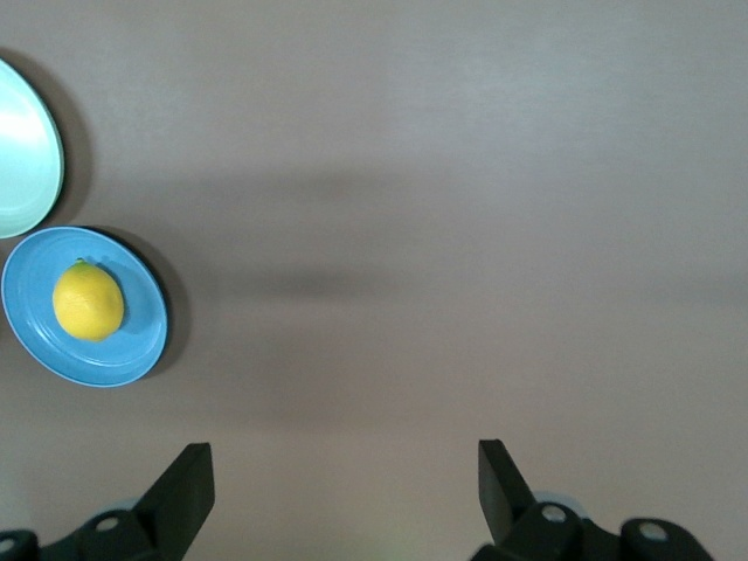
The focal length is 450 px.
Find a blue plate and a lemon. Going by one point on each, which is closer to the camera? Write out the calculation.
Blue plate: pixel (115, 361), depth ≈ 55.1 cm
Lemon: pixel (87, 297), depth ≈ 47.1 cm
Comparison: 47.1 < 55.1
Closer: lemon
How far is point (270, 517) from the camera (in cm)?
61.2
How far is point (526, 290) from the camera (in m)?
0.48
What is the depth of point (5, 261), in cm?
53.3
